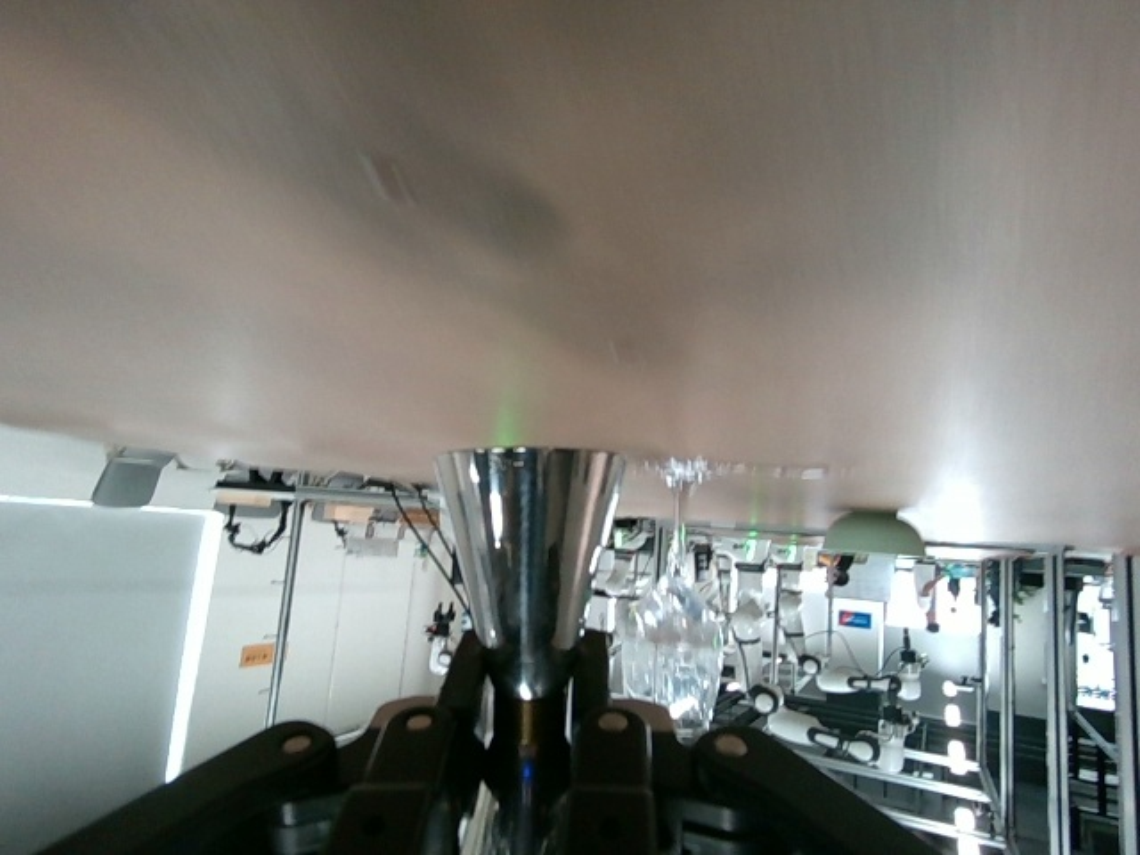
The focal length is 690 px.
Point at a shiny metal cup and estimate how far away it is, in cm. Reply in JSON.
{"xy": [531, 508], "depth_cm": 13.1}
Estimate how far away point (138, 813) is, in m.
0.09
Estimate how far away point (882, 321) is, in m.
0.18
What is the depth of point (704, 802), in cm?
10.6
